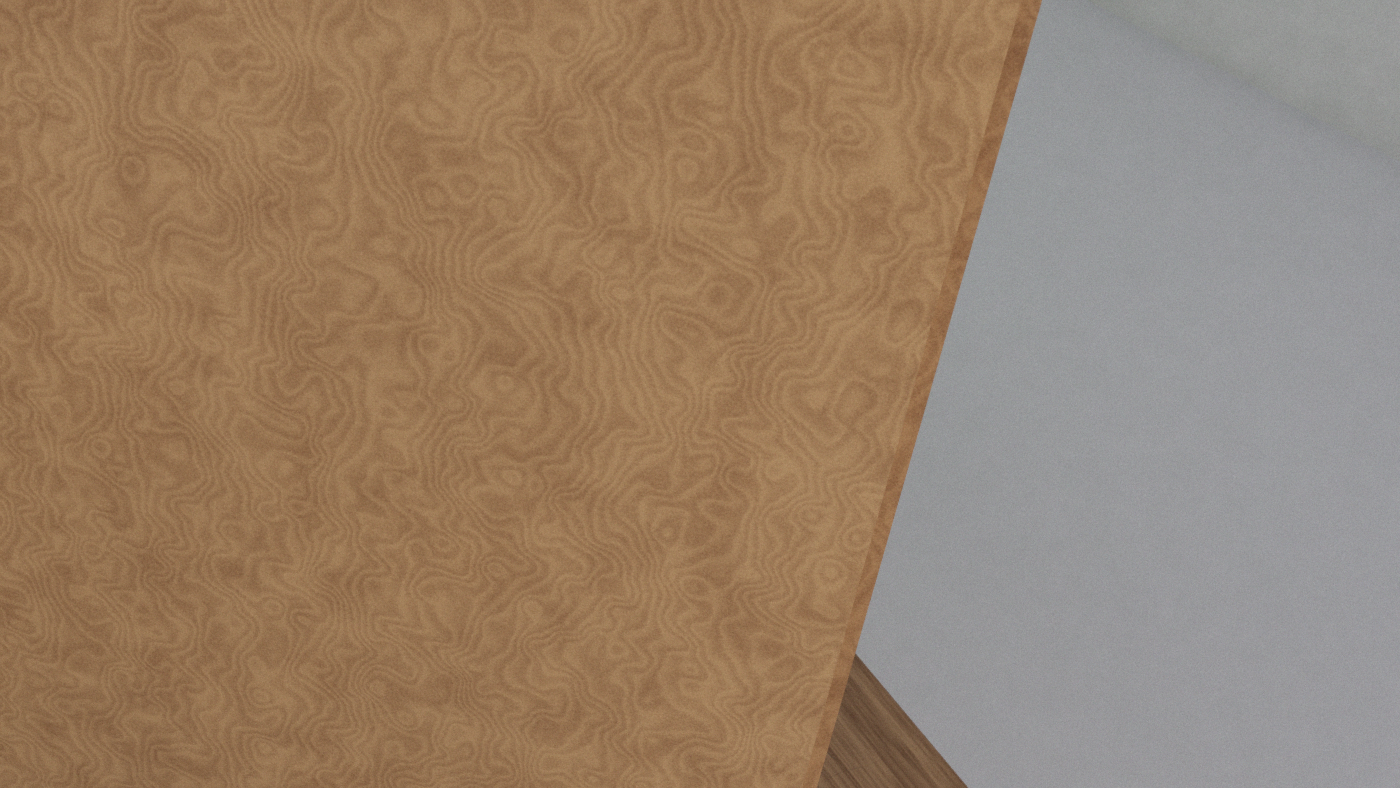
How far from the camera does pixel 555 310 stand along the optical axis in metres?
0.389

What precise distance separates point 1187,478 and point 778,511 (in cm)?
211.5

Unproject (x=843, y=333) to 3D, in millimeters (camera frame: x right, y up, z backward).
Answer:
(27, 12, -376)

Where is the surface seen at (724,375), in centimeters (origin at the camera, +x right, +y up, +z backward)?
(0.5, 0.4, -38.9)

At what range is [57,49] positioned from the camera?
0.379 m

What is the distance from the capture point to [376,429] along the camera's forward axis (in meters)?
0.421

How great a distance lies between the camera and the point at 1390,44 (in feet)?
9.975

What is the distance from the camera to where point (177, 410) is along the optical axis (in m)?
0.431

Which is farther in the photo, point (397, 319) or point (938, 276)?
point (397, 319)

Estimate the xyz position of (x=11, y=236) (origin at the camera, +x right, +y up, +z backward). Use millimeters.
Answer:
(-144, 33, -411)

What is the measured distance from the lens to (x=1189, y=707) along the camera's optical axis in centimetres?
214.1

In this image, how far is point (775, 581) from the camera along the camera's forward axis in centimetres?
42.0

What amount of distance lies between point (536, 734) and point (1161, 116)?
9.187 ft

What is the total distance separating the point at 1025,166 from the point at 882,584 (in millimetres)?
953

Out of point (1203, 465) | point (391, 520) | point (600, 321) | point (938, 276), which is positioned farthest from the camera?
point (1203, 465)

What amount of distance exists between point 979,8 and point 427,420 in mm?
153

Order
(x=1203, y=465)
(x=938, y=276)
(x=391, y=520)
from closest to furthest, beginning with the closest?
(x=938, y=276)
(x=391, y=520)
(x=1203, y=465)

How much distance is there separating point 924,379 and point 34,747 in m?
0.275

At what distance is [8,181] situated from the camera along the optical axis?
15.84 inches

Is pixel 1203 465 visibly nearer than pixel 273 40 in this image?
No

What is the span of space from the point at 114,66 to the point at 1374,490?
2312 mm

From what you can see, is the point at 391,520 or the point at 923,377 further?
the point at 391,520

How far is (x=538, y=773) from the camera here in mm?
478
